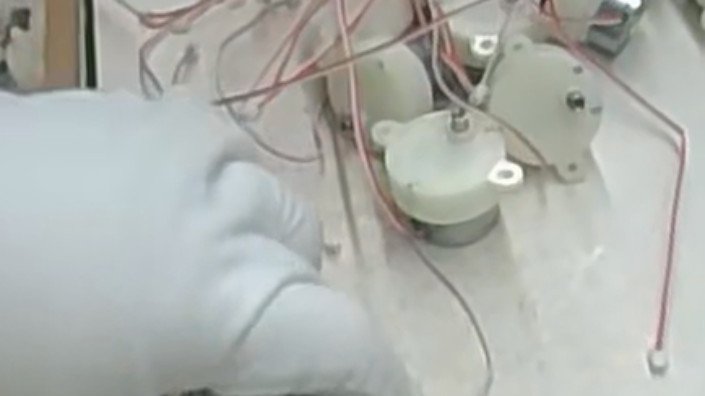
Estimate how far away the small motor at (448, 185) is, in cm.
33.7
